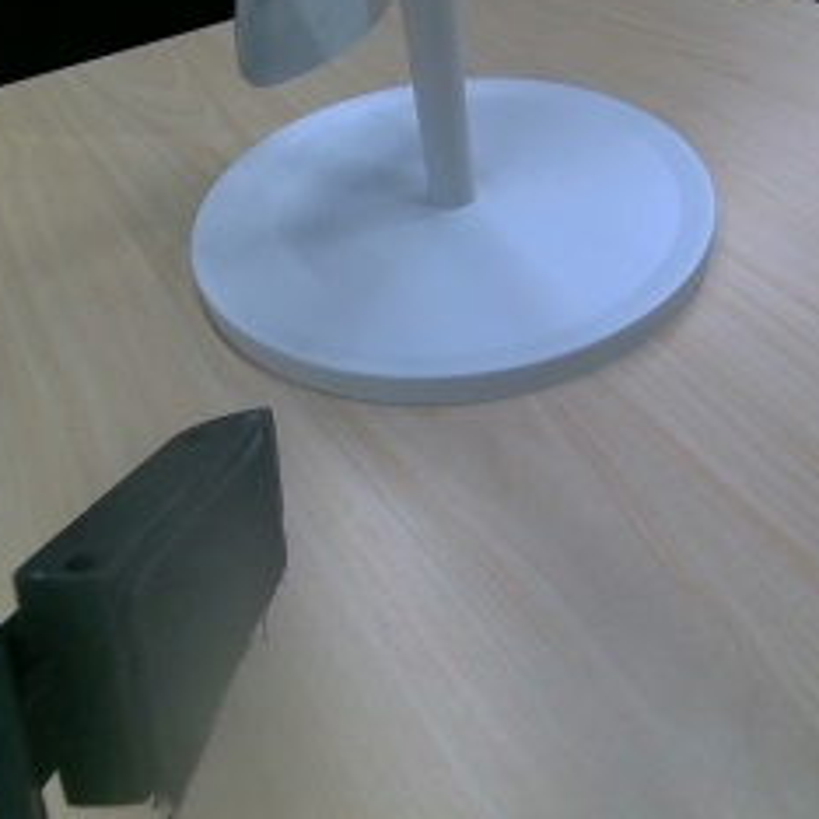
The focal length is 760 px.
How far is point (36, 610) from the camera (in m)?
0.06
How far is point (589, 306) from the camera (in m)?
0.26
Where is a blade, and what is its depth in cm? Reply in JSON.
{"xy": [302, 19], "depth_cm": 23.0}
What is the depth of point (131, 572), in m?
0.06
